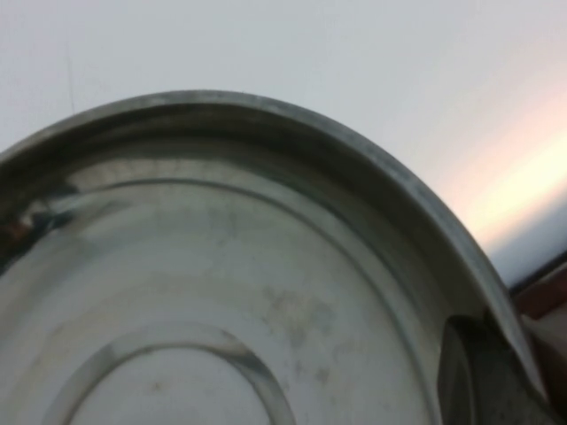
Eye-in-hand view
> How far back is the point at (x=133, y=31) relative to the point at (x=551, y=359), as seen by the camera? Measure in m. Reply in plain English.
My estimate is 0.278 m.
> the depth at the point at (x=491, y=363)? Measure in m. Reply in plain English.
Its depth is about 0.089 m.
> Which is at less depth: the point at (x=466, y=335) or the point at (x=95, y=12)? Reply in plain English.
The point at (x=466, y=335), by the look of it.
